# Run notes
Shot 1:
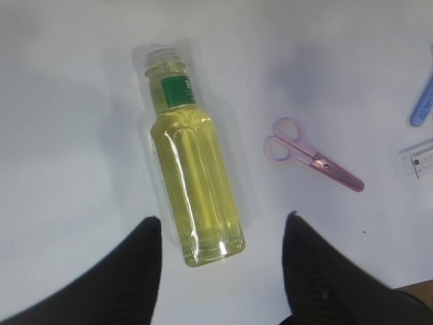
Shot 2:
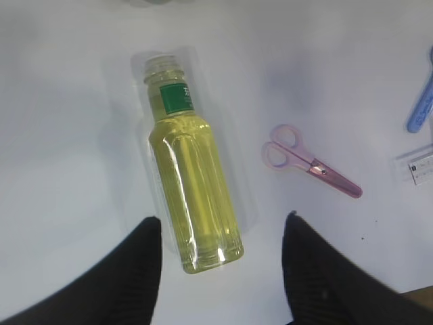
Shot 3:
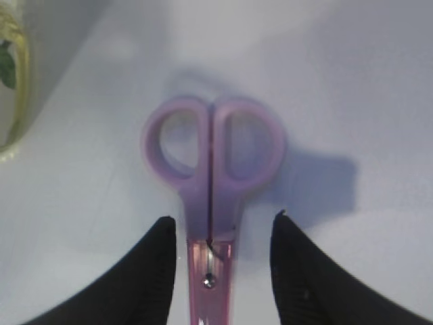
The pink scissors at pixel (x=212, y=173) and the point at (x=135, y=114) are 1.4 inches apart.
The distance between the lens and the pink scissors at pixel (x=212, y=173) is 5.1 inches.
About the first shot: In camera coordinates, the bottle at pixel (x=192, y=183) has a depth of 11.8 inches.
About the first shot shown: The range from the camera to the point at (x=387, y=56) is 15.6 inches.
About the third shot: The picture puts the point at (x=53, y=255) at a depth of 5.5 inches.
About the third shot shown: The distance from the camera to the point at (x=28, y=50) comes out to 4.8 inches.
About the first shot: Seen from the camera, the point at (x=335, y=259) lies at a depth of 3.5 inches.
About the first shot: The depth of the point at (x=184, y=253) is 11.9 inches.
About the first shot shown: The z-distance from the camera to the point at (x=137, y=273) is 3.5 inches.
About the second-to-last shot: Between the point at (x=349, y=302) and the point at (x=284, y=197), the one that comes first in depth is the point at (x=349, y=302).
